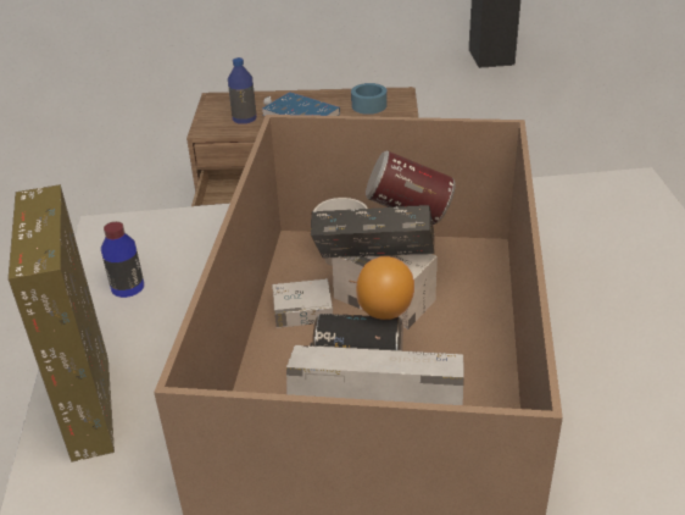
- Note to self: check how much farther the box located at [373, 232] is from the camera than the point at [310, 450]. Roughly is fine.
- 11 inches.
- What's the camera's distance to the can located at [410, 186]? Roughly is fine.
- 46 inches.
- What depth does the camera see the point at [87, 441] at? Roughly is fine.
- 41 inches.
